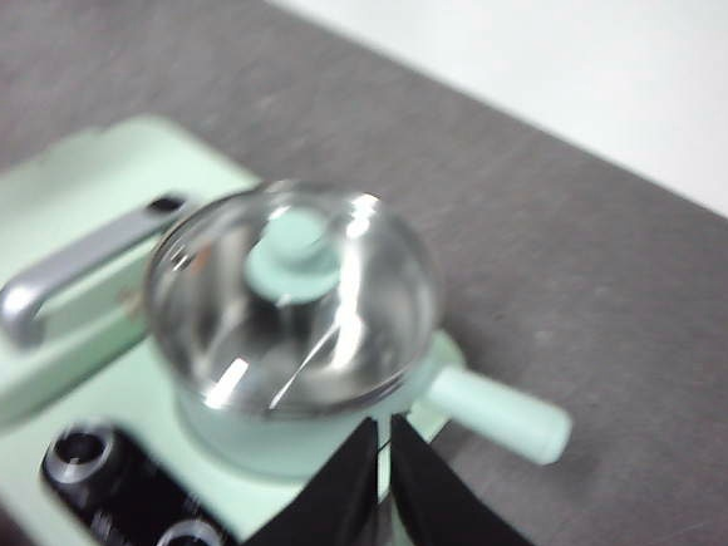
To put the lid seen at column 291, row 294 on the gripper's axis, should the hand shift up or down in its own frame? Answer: down
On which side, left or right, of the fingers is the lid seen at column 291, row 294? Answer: left
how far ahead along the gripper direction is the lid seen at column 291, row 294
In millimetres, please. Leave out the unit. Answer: 157
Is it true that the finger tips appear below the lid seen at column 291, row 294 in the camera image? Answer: yes
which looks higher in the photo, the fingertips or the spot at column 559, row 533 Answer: the fingertips
